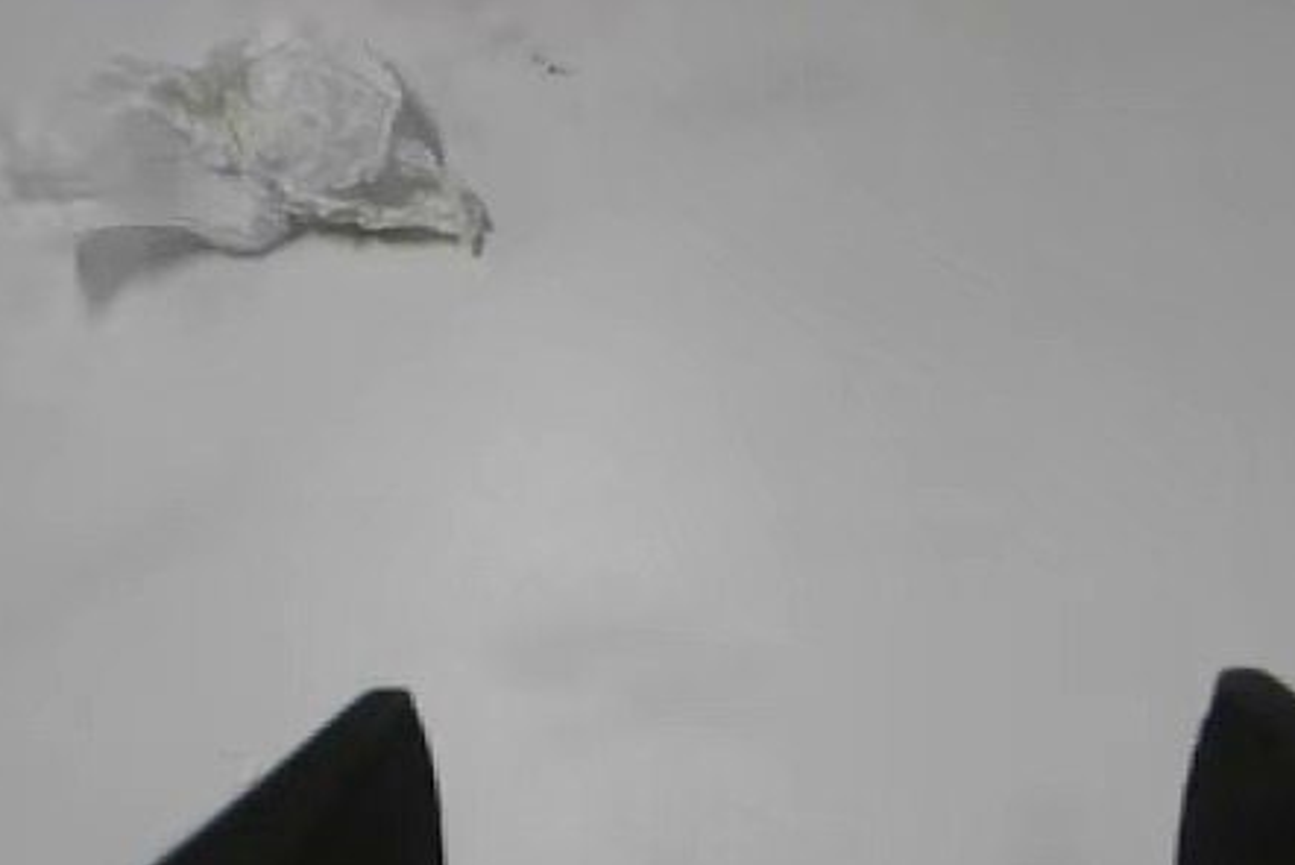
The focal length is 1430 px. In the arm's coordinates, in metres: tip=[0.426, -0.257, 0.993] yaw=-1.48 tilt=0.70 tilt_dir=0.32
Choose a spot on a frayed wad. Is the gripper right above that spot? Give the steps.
Frayed wad: at (268, 130)
Spot straight below the gripper: (969, 839)
Gap right in the picture ~ -0.166 m
Gap up in the picture ~ 0.173 m
Picture right, in the arm's axes = (cos(yaw), sin(yaw)) = (cos(-1.48), sin(-1.48)) = (0.091, -0.996)
Picture up, in the arm's axes = (-sin(yaw), cos(yaw)) = (0.996, 0.091)
Move = gap right * picture right + gap up * picture up = -0.166 * (0.091, -0.996) + 0.173 * (0.996, 0.091) = (0.157, 0.181) m
Goal = tip + move = (0.426, -0.257) + (0.157, 0.181) = (0.583, -0.076) m
Distance to move = sqrt(0.157**2 + 0.181**2) = 0.240 m
Lined up (within 0.02 m)? 0.240 >= 0.02, so no
